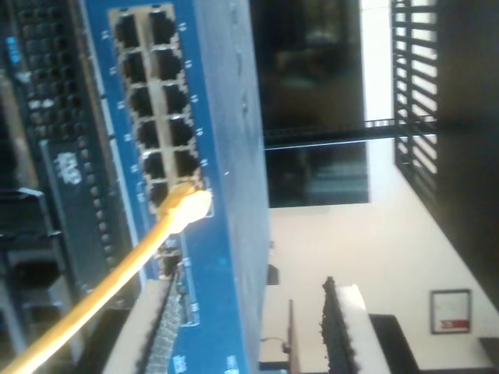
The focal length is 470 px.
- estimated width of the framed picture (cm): 36.8
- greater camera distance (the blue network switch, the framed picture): framed picture
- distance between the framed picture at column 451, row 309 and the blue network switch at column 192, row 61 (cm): 491.7
